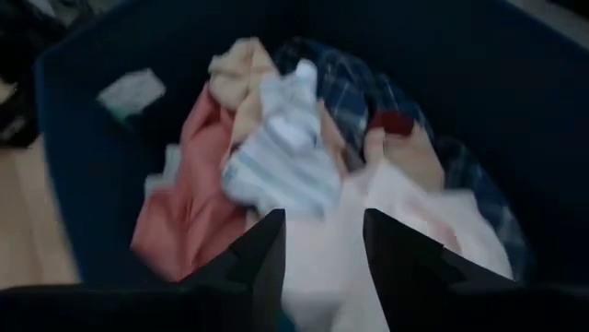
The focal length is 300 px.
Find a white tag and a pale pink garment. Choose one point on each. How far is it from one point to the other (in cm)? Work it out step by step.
White tag: at (138, 88), depth ≈ 27.4 cm
Pale pink garment: at (190, 222), depth ≈ 22.2 cm
Gap across the image ≈ 13.2 cm
Depth gap = 27.4 − 22.2 = 5.2 cm
Distance = √(gap across the image² + depth gap²) = √(13.2² + 5.2²) = 14.2 cm
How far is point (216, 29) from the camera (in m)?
0.282
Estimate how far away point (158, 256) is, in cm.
20.7
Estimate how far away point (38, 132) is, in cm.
36.1
